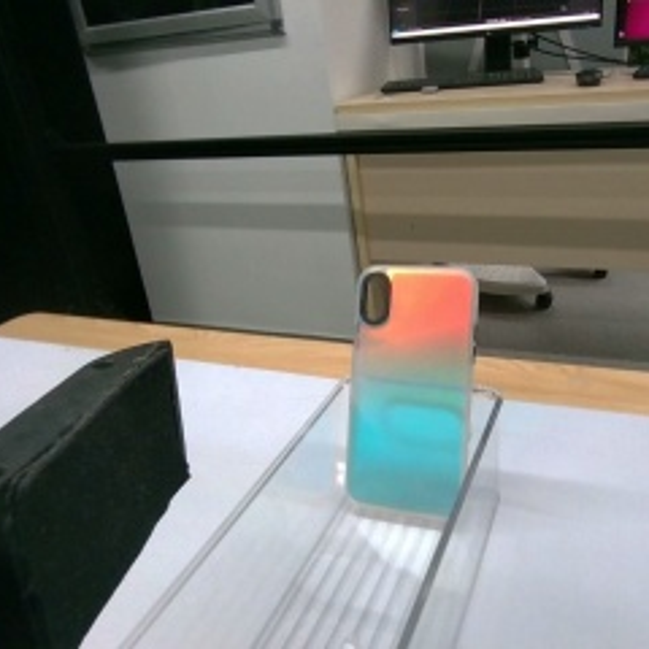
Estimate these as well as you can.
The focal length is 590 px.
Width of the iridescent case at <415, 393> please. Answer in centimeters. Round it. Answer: About 7 cm.
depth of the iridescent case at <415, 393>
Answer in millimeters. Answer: About 343 mm.
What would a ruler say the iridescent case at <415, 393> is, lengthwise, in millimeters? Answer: About 143 mm.
